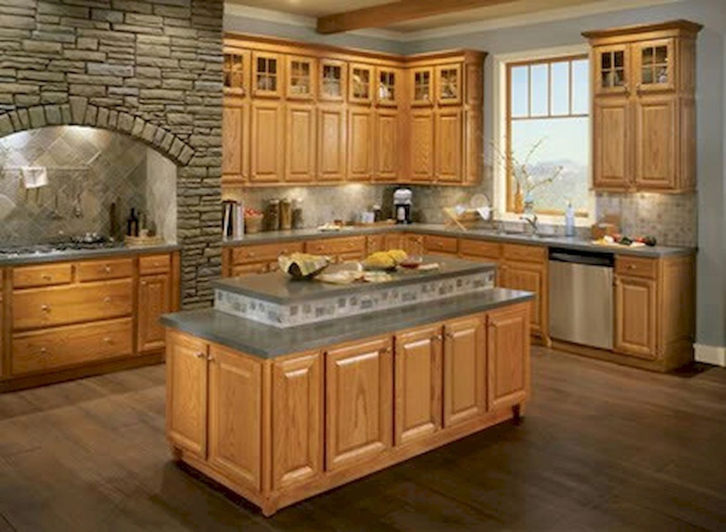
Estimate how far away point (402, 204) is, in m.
8.875
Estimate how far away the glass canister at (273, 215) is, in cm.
792.2
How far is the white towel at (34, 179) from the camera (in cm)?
629.3
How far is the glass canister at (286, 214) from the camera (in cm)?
802.3
